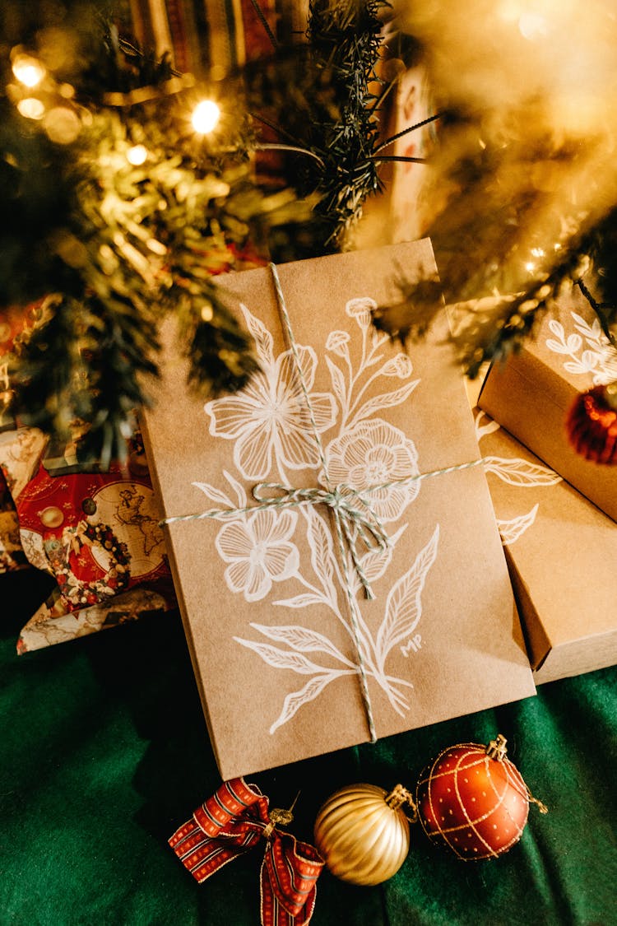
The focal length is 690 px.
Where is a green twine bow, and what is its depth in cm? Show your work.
Position in the image: (343, 514)
Opposite edges: (260, 482), (386, 547)
Size in the image = √((386 - 260)² + (547 - 482)²) = 142 px
Physical size ≈ 7.6 cm
Distance from the camera = focal length · physical size / size in the image = 690 · 7.6 / 142 = 36.9 cm
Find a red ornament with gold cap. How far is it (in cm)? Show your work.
Position in the image: (474, 800)
Opposite edges: (454, 746), (494, 858)
Size in the image = √((494 - 454)² + (858 - 746)²) = 119 px
Physical size ≈ 6.1 cm
Distance from the camera = focal length · physical size / size in the image = 690 · 6.1 / 119 = 35.4 cm
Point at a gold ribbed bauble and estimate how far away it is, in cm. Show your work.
Position in the image: (364, 832)
Opposite edges: (348, 881), (378, 787)
Size in the image = √((378 - 348)² + (881 - 787)²) = 99 px
Physical size ≈ 5.0 cm
Distance from the camera = focal length · physical size / size in the image = 690 · 5.0 / 99 = 34.8 cm
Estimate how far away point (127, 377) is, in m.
0.252
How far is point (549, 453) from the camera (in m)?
0.420
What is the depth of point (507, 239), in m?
0.287
